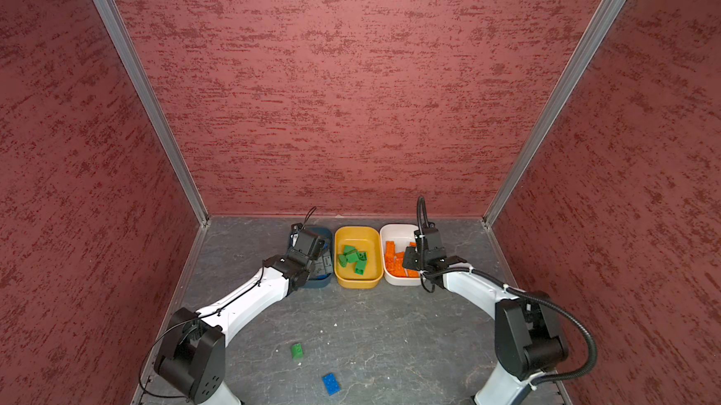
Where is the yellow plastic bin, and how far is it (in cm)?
(366, 239), 113.7 cm
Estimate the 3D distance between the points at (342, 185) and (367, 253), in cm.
27.8
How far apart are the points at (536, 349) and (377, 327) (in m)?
0.501
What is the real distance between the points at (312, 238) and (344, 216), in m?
0.618
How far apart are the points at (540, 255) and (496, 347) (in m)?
0.606
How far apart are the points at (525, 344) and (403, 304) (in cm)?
52.0
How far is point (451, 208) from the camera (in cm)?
124.0
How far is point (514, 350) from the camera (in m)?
0.492
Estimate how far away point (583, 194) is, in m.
0.807
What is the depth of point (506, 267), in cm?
114.6
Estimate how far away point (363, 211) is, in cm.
125.2
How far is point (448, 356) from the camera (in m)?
0.888
